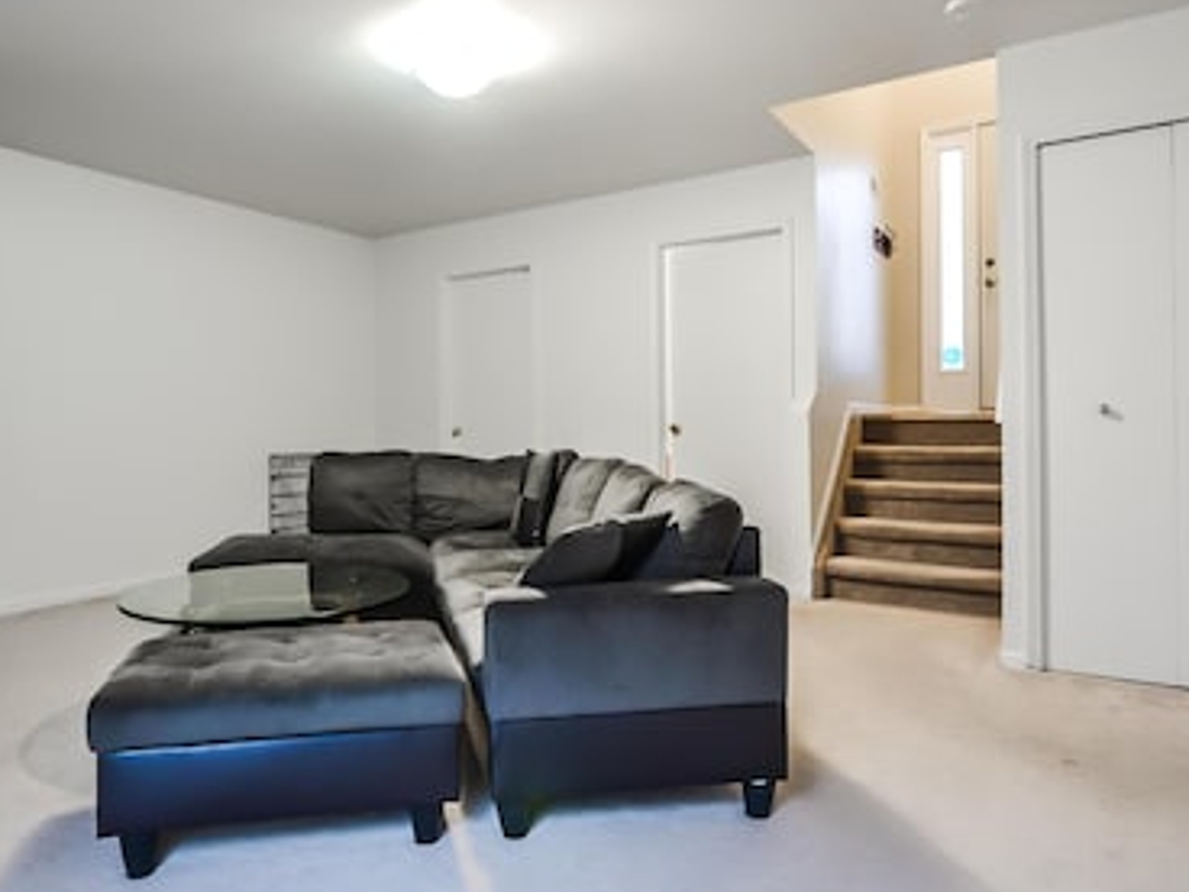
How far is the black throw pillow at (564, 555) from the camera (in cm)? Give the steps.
Edges: (524, 570), (620, 556)
Actual size ≈ 24.1 cm
Size in pixels = sqrt((620 - 524)^2 + (570 - 556)^2) = 97 px
Focal length ≈ 850 px
Distance = focal length * actual size / size in pixels = 850 * 24.1 / 97 = 211.2 cm
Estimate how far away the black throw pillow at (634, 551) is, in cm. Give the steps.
Edges: (630, 515), (630, 579)
Actual size ≈ 16.6 cm
Size in pixels = 579 - 515 = 64 px
Distance = focal length * actual size / size in pixels = 850 * 16.6 / 64 = 220.5 cm
